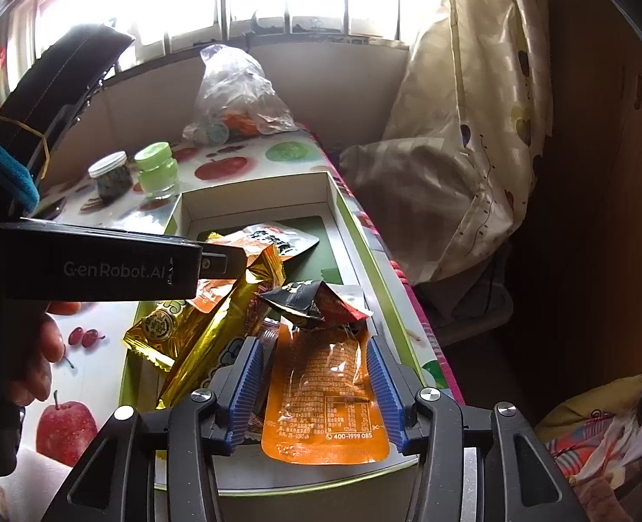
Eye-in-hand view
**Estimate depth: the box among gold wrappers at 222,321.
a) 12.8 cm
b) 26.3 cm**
a) 12.8 cm

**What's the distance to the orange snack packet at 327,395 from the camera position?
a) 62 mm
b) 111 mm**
b) 111 mm

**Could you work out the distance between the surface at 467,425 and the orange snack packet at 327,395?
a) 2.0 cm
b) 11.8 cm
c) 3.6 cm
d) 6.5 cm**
d) 6.5 cm

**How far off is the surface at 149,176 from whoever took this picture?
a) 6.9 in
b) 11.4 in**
b) 11.4 in

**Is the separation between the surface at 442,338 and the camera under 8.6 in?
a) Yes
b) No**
b) No

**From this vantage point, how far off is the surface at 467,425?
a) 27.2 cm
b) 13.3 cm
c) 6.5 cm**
c) 6.5 cm

